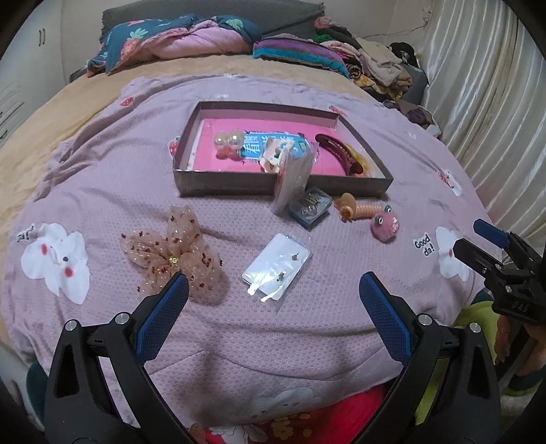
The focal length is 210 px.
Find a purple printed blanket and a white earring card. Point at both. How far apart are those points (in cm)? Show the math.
Purple printed blanket: at (102, 191), depth ≈ 21.2 cm
White earring card: at (278, 266), depth ≈ 19.4 cm
Difference across the image ≈ 24.7 cm
Depth difference = 21.2 - 19.4 = 1.8 cm
Straight-line distance = √(difference across the image² + depth difference²) = √(24.7² + 1.8²) = 24.8 cm
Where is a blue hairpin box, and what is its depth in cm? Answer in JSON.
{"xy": [310, 206], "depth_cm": 24.0}
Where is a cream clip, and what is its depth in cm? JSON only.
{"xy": [273, 155], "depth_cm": 27.5}
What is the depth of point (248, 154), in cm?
30.8
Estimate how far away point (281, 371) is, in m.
0.14
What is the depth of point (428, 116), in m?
1.24
